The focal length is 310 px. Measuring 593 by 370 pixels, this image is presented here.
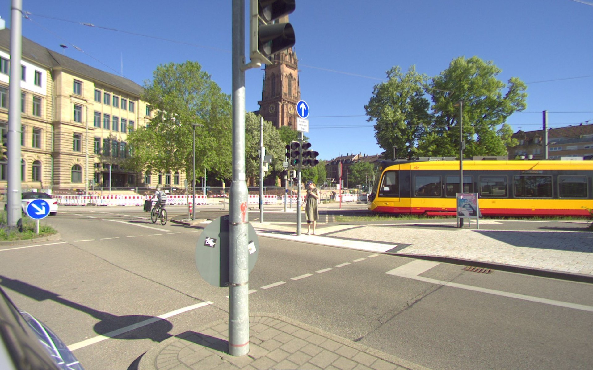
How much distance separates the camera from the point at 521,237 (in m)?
9.32

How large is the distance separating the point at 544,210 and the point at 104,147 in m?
62.0

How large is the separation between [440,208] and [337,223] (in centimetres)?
695

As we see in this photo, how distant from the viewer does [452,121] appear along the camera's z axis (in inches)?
1821

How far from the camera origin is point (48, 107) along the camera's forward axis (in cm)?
4588

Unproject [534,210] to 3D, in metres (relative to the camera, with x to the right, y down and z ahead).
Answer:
(13.29, 1.39, 16.91)

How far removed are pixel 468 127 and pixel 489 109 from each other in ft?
19.5

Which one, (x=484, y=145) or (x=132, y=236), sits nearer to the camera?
(x=132, y=236)

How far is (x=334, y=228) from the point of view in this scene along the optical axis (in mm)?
12304

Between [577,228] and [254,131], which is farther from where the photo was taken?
[254,131]

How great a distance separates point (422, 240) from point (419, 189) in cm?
962

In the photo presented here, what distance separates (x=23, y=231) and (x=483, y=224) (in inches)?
656

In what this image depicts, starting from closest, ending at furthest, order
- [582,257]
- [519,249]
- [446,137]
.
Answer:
[582,257]
[519,249]
[446,137]

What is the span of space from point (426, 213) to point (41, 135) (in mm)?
53122

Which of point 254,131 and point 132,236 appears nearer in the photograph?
point 132,236

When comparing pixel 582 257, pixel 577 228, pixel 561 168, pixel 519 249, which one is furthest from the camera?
pixel 561 168

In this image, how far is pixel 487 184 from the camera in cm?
1932

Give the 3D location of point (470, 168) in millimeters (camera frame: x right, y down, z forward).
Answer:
(10062, -866, 17379)

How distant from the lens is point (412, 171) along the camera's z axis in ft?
57.9

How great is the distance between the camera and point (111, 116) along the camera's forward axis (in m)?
55.0

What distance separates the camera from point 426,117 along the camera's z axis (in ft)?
160

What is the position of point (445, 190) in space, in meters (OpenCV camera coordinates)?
(8.70, 0.34, 17.50)

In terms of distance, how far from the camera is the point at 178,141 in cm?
4539
